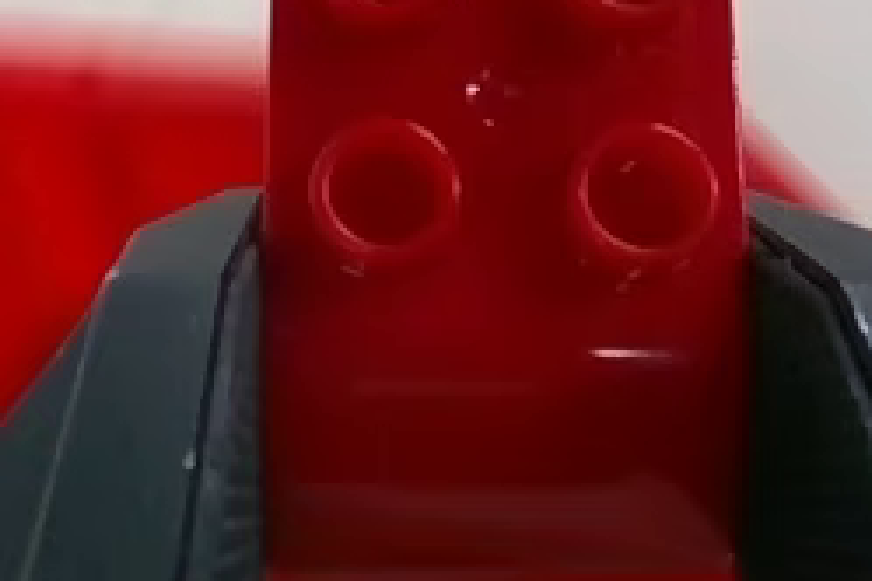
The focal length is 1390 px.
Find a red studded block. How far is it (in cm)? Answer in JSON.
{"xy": [502, 183], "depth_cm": 8.8}
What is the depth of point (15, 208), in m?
0.248
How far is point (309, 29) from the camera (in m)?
0.091
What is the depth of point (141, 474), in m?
0.065
